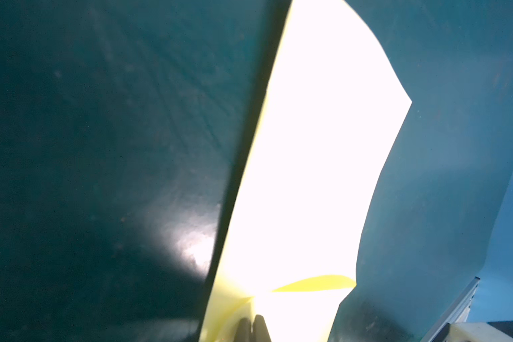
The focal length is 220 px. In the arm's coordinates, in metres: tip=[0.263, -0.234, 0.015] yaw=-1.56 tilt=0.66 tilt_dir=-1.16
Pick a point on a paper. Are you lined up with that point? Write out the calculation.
Paper: at (337, 100)
Spot straight below the gripper: (246, 311)
Gap right in the image ≈ 0.038 m
Gap up in the image ≈ 0.083 m
Image right, in the arm's axes = (cos(yaw), sin(yaw)) = (cos(-1.56), sin(-1.56)) = (0.011, -1.000)
Image up, in the arm's axes = (-sin(yaw), cos(yaw)) = (1.000, 0.011)
Move = gap right × image right + gap up × image up = 0.038 × (0.011, -1.000) + 0.083 × (1.000, 0.011) = (0.083, -0.037) m
Target = tip + move = (0.263, -0.234) + (0.083, -0.037) = (0.346, -0.271) m
Distance to move = √(0.083² + (-0.037)²) = 0.091 m
Lined up (within 0.02 m)? 0.091 ≥ 0.02, so no
